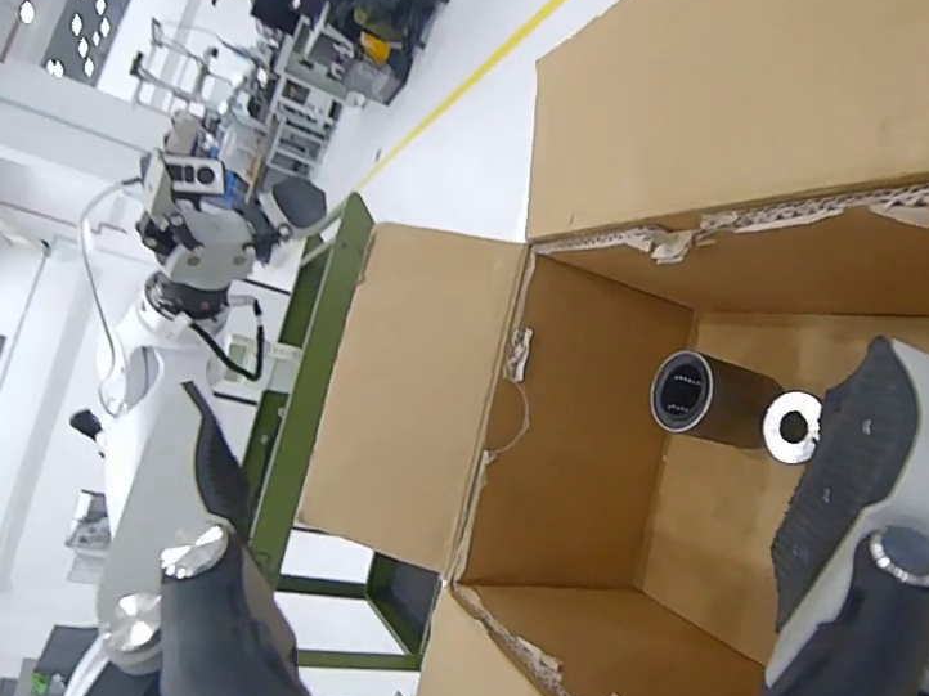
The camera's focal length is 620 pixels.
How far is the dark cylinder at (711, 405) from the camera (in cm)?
37.7
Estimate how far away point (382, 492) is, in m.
0.412
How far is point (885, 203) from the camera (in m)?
0.201
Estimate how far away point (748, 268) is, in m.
0.320
